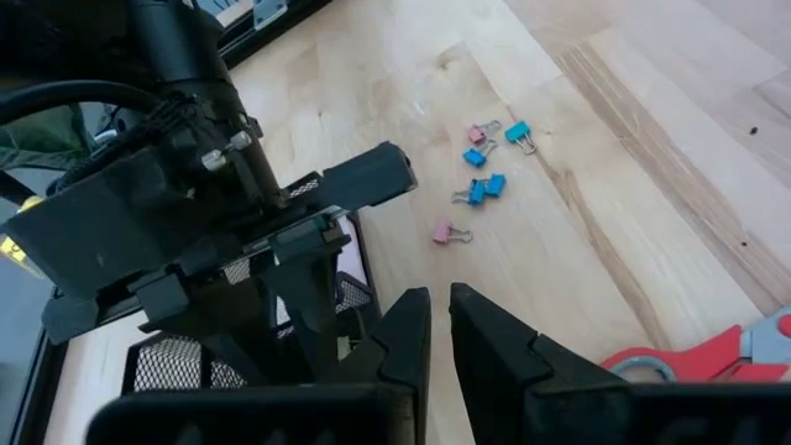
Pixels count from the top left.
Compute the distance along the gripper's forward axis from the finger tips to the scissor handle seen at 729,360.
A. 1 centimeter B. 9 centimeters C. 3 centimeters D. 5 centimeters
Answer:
D. 5 centimeters
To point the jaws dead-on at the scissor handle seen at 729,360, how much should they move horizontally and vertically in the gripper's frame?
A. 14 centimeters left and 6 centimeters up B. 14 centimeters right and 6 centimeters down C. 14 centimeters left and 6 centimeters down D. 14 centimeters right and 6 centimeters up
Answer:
B. 14 centimeters right and 6 centimeters down
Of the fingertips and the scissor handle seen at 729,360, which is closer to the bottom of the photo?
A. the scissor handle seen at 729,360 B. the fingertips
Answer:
A. the scissor handle seen at 729,360
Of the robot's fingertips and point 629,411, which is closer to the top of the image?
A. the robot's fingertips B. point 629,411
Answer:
A. the robot's fingertips
